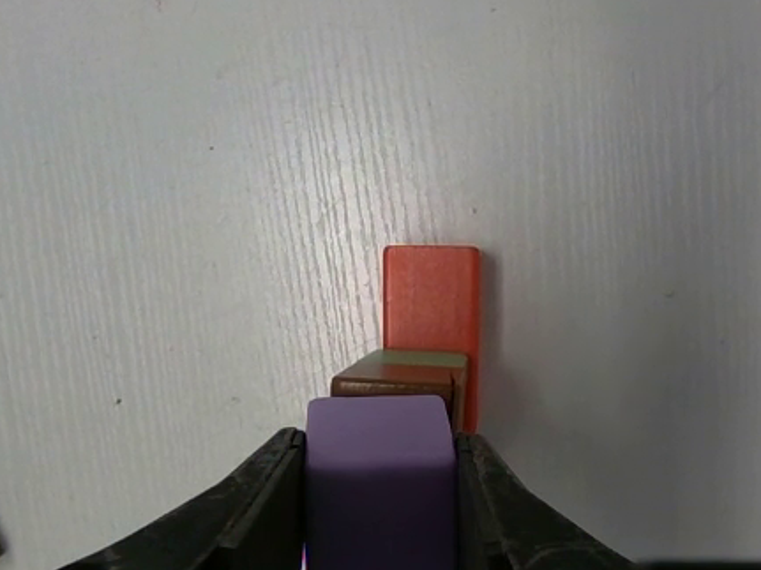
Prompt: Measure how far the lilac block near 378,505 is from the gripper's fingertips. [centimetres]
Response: Around 2 cm, I'd say.

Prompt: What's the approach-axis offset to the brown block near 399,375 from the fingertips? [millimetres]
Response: Close to 25 mm.

